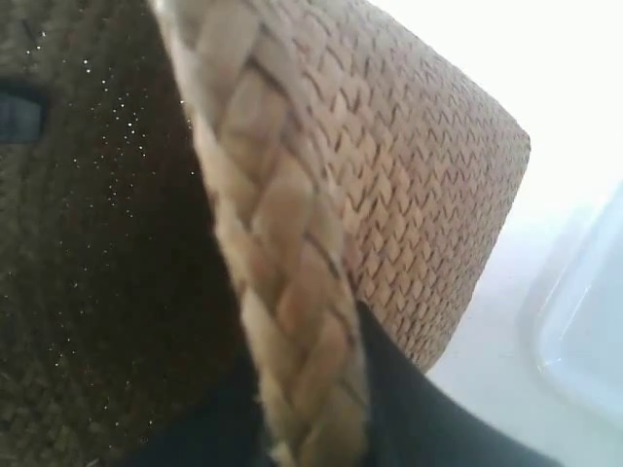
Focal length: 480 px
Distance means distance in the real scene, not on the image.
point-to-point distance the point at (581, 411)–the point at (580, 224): 11.9 cm
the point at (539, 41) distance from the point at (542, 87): 4.0 cm
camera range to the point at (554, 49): 36.9 cm
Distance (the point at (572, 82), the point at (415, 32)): 13.7 cm
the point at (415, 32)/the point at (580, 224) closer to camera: The point at (580, 224)
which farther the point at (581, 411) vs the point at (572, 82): The point at (572, 82)
